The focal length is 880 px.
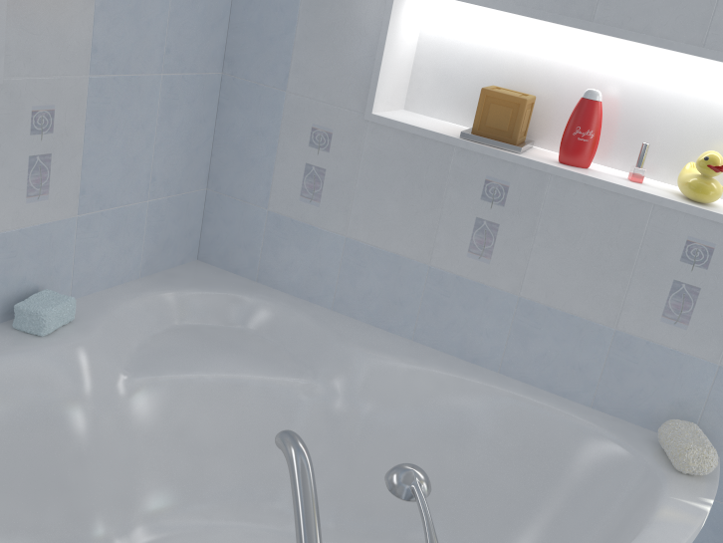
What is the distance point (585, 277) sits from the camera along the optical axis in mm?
2126

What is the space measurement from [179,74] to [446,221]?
31.0 inches

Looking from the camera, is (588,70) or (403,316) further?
(403,316)

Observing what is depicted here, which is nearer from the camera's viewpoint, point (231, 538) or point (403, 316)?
point (231, 538)

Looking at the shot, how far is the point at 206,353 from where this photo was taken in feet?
7.49

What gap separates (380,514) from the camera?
2.20m

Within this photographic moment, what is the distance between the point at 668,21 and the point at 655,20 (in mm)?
28

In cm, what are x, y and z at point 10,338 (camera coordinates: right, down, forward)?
(-77, 15, 198)

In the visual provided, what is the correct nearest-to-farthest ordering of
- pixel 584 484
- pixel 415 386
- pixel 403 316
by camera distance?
1. pixel 584 484
2. pixel 415 386
3. pixel 403 316

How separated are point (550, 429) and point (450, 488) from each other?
292mm

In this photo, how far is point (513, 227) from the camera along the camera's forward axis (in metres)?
2.18

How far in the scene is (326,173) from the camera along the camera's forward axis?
240cm

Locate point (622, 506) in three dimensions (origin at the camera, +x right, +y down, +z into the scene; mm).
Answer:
(600, 540, 1985)

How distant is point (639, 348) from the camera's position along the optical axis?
2.10 m

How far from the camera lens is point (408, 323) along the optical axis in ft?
7.80

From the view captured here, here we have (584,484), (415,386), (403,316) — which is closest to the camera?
(584,484)

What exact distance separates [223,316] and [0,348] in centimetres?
66

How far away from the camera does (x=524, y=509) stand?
7.03 ft

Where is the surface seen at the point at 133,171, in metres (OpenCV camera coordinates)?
(-0.57, -0.25, 2.28)

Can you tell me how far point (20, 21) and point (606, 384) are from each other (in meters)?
1.55

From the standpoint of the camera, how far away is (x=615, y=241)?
6.81 feet

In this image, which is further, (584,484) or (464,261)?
(464,261)

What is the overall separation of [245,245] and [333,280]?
29 centimetres
